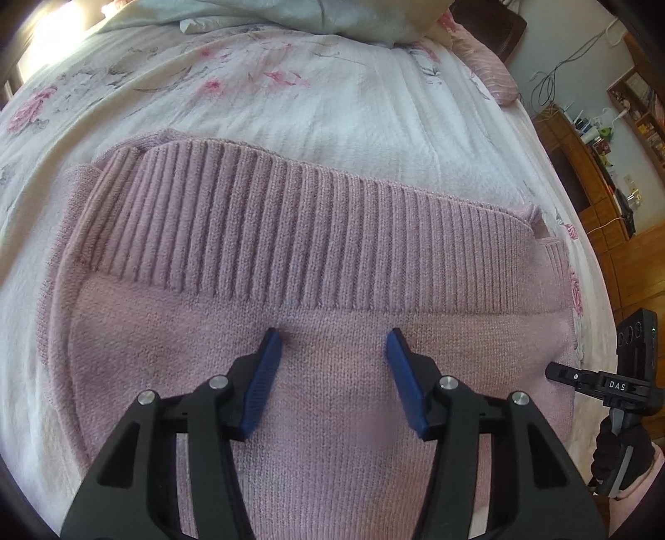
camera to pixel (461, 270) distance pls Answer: 143 mm
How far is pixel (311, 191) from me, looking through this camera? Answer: 125 mm
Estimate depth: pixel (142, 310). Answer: 98 mm
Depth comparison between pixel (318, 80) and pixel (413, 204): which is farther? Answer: Pixel (318, 80)
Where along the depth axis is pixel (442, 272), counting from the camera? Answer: 139 mm
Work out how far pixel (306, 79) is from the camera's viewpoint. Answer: 206 mm
